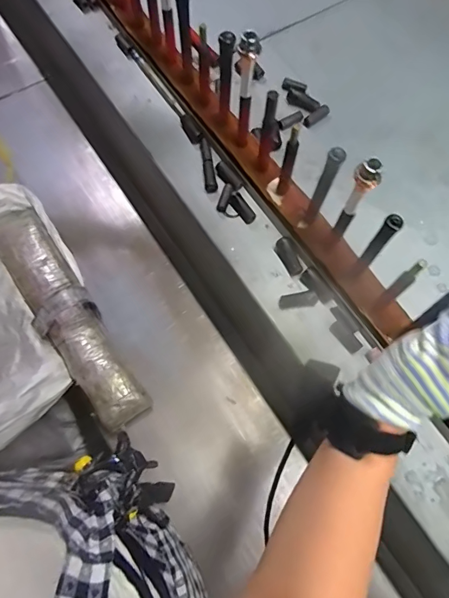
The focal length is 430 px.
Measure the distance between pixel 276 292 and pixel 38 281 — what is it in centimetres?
41.3

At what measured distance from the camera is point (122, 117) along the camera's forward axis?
2.411ft

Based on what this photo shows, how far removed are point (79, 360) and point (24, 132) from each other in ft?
1.92

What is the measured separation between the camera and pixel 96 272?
0.84 m

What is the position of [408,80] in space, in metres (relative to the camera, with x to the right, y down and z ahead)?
(0.313, -0.371, 0.737)

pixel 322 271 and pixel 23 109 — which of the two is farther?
pixel 23 109

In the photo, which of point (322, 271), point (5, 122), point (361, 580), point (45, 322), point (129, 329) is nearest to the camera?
point (361, 580)

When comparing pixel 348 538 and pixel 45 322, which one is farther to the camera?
pixel 45 322

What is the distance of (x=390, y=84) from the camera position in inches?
29.22

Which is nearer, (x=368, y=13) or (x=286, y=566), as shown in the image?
(x=286, y=566)

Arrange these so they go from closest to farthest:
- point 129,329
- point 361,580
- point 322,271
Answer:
point 361,580 → point 322,271 → point 129,329

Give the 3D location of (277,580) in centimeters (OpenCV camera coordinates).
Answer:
(4.1, 21.5, 32.9)

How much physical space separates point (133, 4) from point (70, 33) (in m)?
0.14

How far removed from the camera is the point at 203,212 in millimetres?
645

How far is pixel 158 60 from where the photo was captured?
0.76 meters

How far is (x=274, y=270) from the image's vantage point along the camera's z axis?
0.61 metres

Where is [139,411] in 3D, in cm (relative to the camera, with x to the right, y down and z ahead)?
(-13.3, 17.7, 68.0)

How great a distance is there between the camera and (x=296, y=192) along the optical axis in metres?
0.63

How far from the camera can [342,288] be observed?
58.2cm

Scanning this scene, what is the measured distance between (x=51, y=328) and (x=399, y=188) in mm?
592

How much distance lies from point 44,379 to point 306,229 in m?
0.46

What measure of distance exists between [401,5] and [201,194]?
1.855 feet

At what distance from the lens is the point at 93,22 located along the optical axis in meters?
0.81
